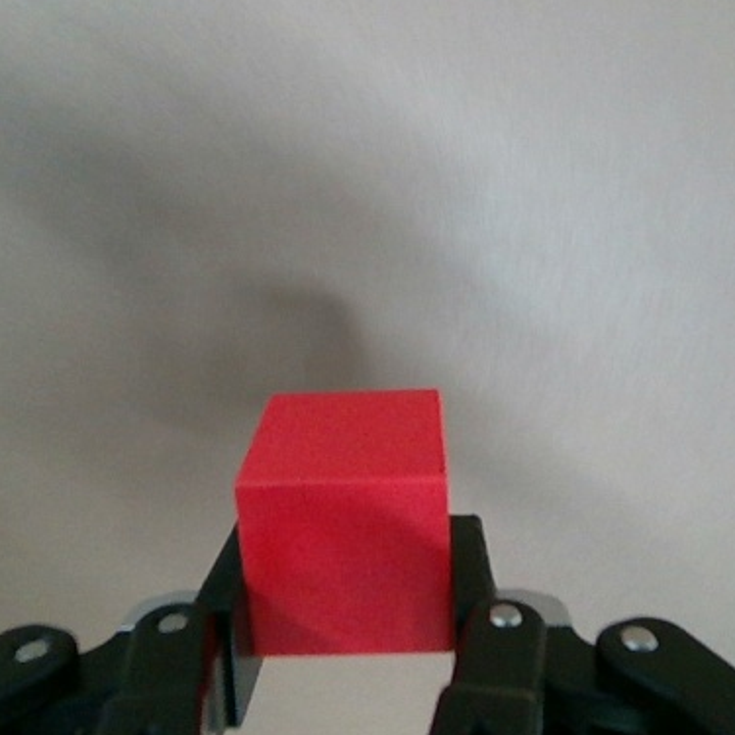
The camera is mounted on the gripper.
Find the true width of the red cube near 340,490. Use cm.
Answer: The red cube near 340,490: about 3.6 cm.
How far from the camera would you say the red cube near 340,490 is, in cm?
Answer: It's roughly 12.8 cm from the lens.
